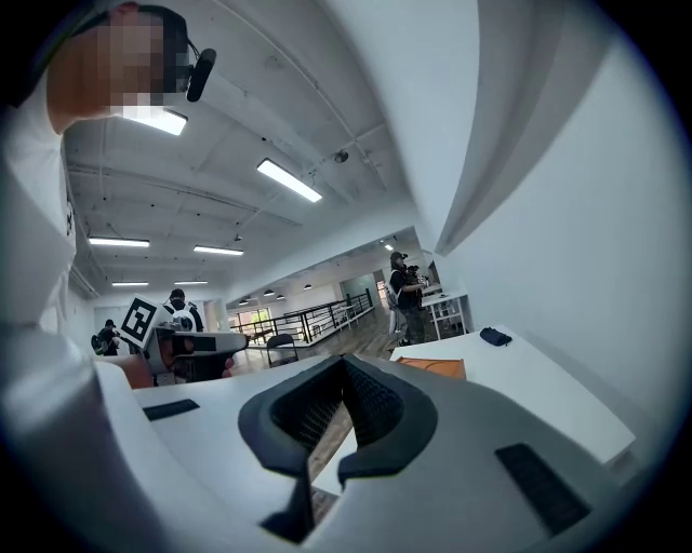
For the spot at 230,178 versus the spot at 327,288, closer to the camera is the spot at 230,178.
The picture puts the spot at 444,229 at a depth of 1.38 metres.
Of the spot at 413,137 and the spot at 241,162, the shallower in depth is the spot at 413,137.
Measured from the camera, the spot at 306,228 is 4.20 metres away.
The spot at 456,362 lies at roughly 0.42 metres from the camera.
